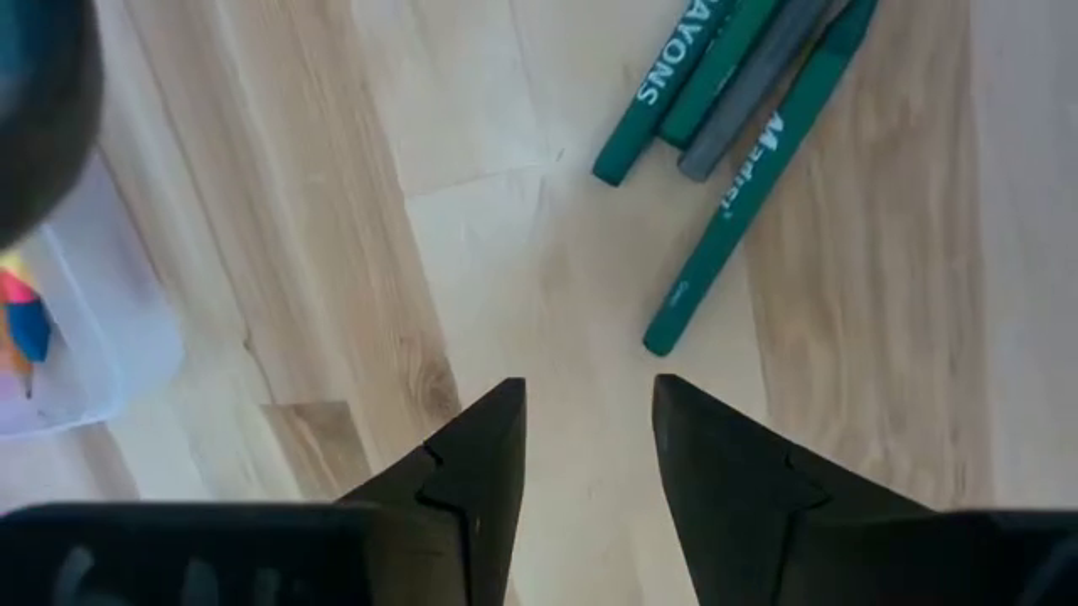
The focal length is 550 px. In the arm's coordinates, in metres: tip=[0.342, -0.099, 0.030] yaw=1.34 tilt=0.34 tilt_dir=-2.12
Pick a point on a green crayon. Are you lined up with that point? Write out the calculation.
Green crayon: pixel (634, 140)
Going straight down, the gripper lands at: (627, 346)
Gap right in the image: about 0.001 m
Gap up in the image: about 0.053 m
Image right, in the arm's axes = (cos(yaw), sin(yaw)) = (cos(1.34), sin(1.34)) = (0.229, 0.973)
Image up, in the arm's axes = (-sin(yaw), cos(yaw)) = (-0.973, 0.229)
Move = gap right * image right + gap up * image up = 0.001 * (0.229, 0.973) + 0.053 * (-0.973, 0.229) = (-0.051, 0.013) m
Goal = tip + move = (0.342, -0.099) + (-0.051, 0.013) = (0.291, -0.086) m
Distance to move = sqrt((-0.051)^2 + 0.013^2) = 0.053 m
Lined up (within 0.02 m)? 0.053 >= 0.02, so no
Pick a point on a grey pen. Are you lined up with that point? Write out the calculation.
Grey pen: pixel (787, 34)
Going straight down, the gripper lands at: (627, 346)
Gap right in the image: about 0.032 m
Gap up in the image: about 0.072 m
Image right, in the arm's axes = (cos(yaw), sin(yaw)) = (cos(1.34), sin(1.34)) = (0.229, 0.973)
Image up, in the arm's axes = (-sin(yaw), cos(yaw)) = (-0.973, 0.229)
Move = gap right * image right + gap up * image up = 0.032 * (0.229, 0.973) + 0.072 * (-0.973, 0.229) = (-0.063, 0.048) m
Goal = tip + move = (0.342, -0.099) + (-0.063, 0.048) = (0.279, -0.051) m
Distance to move = sqrt((-0.063)^2 + 0.048^2) = 0.079 m
Lined up (within 0.02 m)? 0.079 >= 0.02, so no
